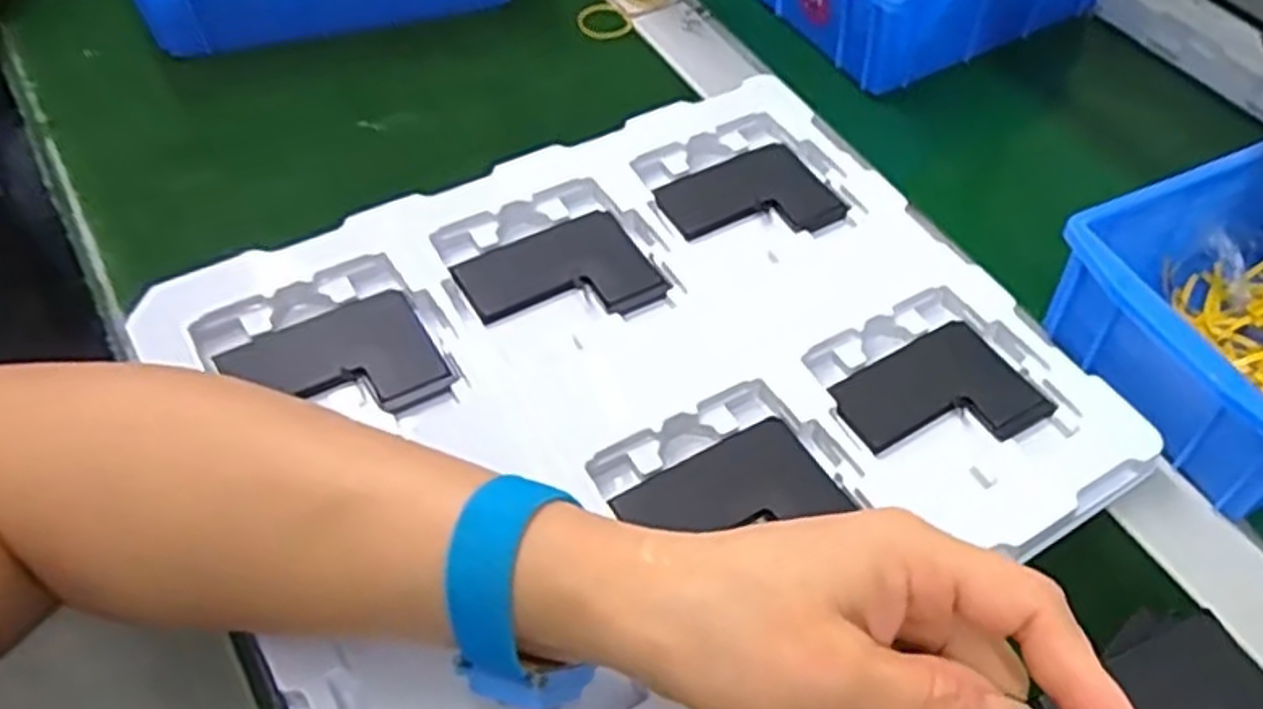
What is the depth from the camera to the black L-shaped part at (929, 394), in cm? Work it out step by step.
Edge pixels: (862, 443), (1011, 365)
Physical span across the line of sight ≈ 7.0 cm
Span in the image = sqrt((1011 - 862)^2 + (443 - 365)^2) = 168 px
Focal length ≈ 940 px
Depth = focal length * physical span / span in the image = 940 * 7.0 / 168 = 39.2 cm
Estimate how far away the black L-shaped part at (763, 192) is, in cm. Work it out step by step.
Edge pixels: (655, 204), (836, 192)
Physical span across the line of sight ≈ 8.8 cm
Span in the image = sqrt((836 - 655)^2 + (204 - 192)^2) = 181 px
Depth = focal length * physical span / span in the image = 940 * 8.8 / 181 = 45.7 cm
